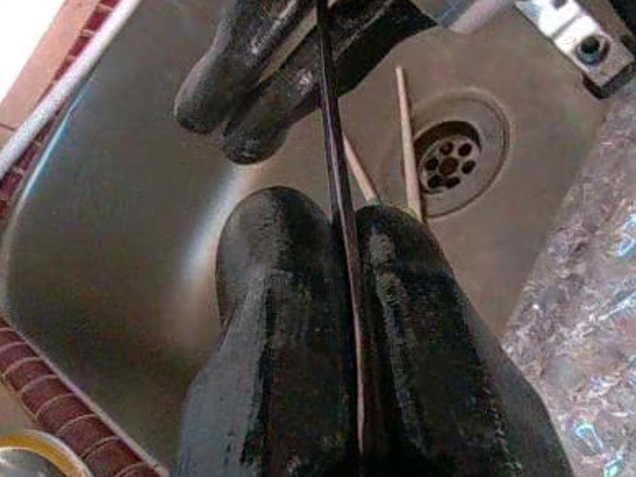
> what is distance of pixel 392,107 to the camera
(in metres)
Looking through the camera, pixel 392,107 is about 0.441 metres away.
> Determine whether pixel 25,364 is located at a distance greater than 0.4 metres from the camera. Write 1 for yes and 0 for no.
0
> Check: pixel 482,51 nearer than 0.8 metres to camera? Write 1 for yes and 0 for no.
1
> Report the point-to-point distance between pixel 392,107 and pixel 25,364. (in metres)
Pixel 25,364 lies at a distance from pixel 392,107 of about 0.274 metres.
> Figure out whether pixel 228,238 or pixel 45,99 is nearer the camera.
Checking pixel 45,99 against pixel 228,238, the one with less depth is pixel 228,238.
